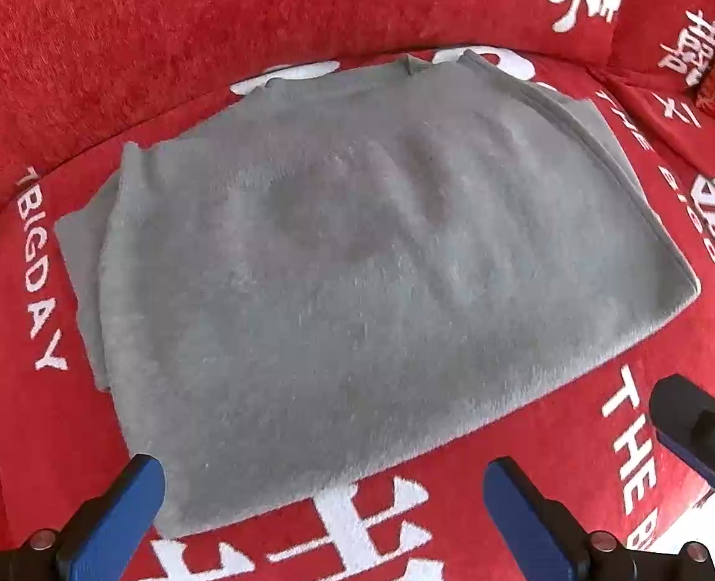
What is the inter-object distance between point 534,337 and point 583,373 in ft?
0.163

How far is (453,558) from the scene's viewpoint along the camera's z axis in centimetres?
18.3

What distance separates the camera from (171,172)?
241 mm

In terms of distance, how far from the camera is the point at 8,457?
0.610ft

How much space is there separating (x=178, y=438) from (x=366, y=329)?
12.1 centimetres

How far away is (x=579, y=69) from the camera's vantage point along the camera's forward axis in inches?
14.75

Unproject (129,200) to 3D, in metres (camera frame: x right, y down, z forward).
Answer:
(-0.147, -0.065, 0.217)

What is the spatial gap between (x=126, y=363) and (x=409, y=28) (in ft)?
1.117

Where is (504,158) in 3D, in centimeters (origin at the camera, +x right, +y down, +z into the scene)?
(10.5, -9.6, 24.9)

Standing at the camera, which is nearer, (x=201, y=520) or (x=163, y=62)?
(x=201, y=520)

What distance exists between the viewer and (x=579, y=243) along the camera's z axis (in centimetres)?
23.6

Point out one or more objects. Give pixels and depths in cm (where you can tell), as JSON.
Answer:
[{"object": "grey fleece garment", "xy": [369, 296], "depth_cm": 21.4}, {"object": "red sofa backrest", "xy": [194, 15]}]

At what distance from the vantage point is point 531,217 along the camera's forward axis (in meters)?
0.234

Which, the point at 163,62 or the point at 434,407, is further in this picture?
the point at 163,62

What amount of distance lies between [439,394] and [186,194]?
201mm

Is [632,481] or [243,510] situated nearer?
[243,510]

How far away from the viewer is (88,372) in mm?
202

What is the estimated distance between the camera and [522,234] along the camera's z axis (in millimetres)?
230
